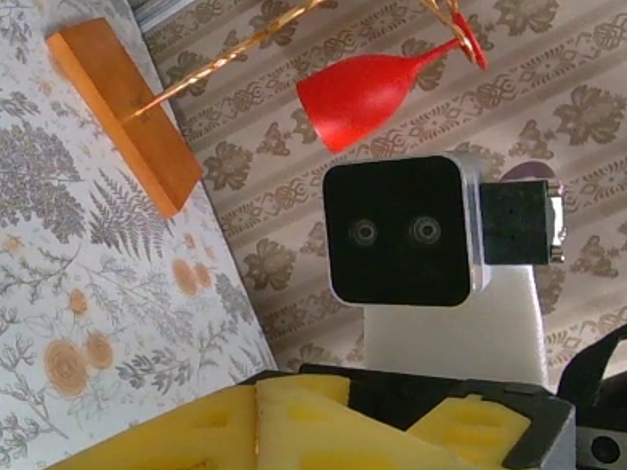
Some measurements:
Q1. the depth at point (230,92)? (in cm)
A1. About 81.3 centimetres.

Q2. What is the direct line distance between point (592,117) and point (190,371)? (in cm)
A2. About 49.9 centimetres.

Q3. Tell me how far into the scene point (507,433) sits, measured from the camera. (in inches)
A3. About 5.0 inches.

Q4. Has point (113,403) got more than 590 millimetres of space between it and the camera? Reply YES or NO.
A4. NO.

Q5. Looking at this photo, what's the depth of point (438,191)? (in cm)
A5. About 16.9 centimetres.

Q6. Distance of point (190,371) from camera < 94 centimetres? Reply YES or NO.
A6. YES.

